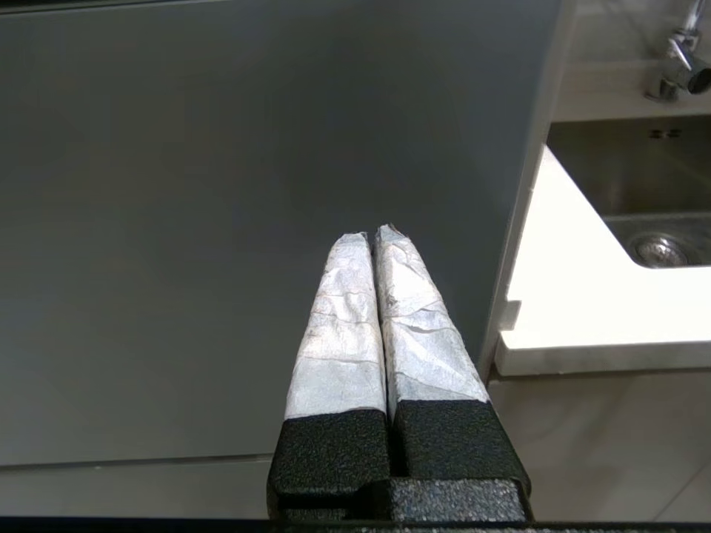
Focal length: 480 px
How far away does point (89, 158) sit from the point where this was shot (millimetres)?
around 215 mm
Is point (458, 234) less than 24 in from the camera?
yes
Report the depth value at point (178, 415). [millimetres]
around 352 mm
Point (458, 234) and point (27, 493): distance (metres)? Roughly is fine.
around 0.42 m
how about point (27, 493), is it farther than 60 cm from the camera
no
